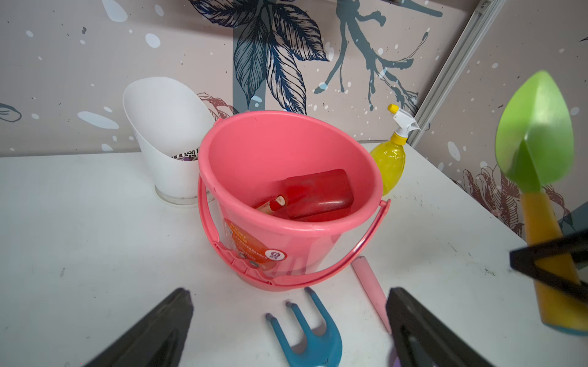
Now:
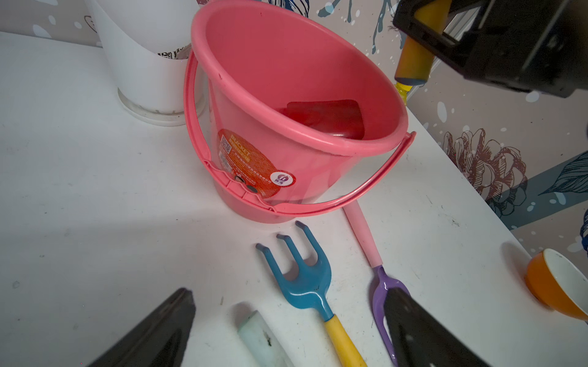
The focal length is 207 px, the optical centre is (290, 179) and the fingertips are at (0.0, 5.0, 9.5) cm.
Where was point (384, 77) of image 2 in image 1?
[362, 151]
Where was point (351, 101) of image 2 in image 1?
[338, 170]
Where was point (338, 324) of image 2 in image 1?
out of view
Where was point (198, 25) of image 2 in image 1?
[203, 148]
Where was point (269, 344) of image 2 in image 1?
out of view
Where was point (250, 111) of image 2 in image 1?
[236, 213]
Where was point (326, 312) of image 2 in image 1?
out of view
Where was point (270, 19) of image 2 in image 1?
[264, 121]
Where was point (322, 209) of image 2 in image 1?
[317, 278]
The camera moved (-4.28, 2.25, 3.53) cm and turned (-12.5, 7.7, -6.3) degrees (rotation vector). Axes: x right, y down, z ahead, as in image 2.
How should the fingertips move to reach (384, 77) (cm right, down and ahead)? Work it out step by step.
In image 1: (362, 151)
Lens distortion: small
Without the rotation = (362, 151) rotated by (12.5, -7.7, 6.3) degrees = (340, 112)
Disparity in x = 340 - 384 = -44 px
Pixels from centre = 340 - 290 = 50 px
Depth = (focal length × move right - pixels from centre × move ahead) / disparity = (207 × (-4.28) - 50 × 3.53) / (-44) = (-885.96 - 176.5) / (-44) = -1062.46 / (-44) = 24.1 cm
Right of the camera ≈ 11.0 cm
Down from the camera ≈ -11.1 cm
Offset = (right, down, depth) - fingertips = (11.0, -11.1, 24.1) - (0.0, 5.0, 9.5) = (11.0, -16.1, 14.6) cm
Between the fingers? no
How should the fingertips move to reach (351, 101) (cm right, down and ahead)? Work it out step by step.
In image 1: (338, 170)
Lens distortion: small
Without the rotation = (338, 170) rotated by (12.5, -7.7, 6.3) degrees = (314, 128)
Disparity in x = 314 - 351 = -37 px
Pixels from centre = 314 - 290 = 24 px
Depth = (focal length × move right - pixels from centre × move ahead) / disparity = (207 × (-4.28) - 24 × 3.53) / (-37) = (-885.96 - 84.72) / (-37) = -970.68 / (-37) = 26.2 cm
Right of the camera ≈ 7.7 cm
Down from the camera ≈ -9.2 cm
Offset = (right, down, depth) - fingertips = (7.7, -9.2, 26.2) - (0.0, 5.0, 9.5) = (7.7, -14.2, 16.7) cm
Between the fingers? no
